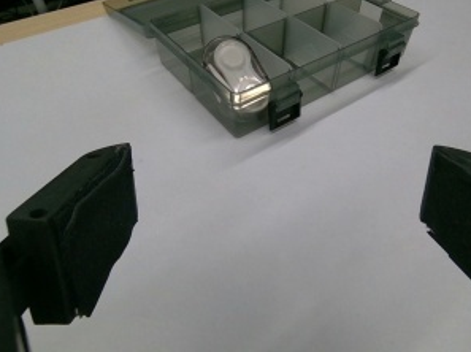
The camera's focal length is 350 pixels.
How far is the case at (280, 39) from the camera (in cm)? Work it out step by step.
True size ≈ 21.6 cm
Opposite edges: (168, 69), (404, 7)
Apparent size = √((404 − 168)² + (69 − 7)²) = 244 px
Depth = focal length × true size ÷ apparent size = 350 × 21.6 ÷ 244 = 31.0 cm
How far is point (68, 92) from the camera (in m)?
0.29
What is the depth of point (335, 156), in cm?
23.9
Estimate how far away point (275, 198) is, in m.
0.21
